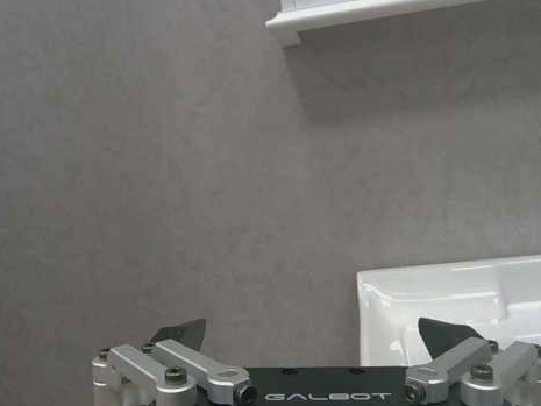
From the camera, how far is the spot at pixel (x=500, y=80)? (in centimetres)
65.2 centimetres
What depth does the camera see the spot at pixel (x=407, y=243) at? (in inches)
28.0 inches
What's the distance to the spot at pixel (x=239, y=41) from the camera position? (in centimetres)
69.5 centimetres
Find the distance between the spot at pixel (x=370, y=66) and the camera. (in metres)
0.677 metres
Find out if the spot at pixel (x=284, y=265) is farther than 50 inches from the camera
no
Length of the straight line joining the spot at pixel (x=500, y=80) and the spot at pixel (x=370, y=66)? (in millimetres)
188 millimetres
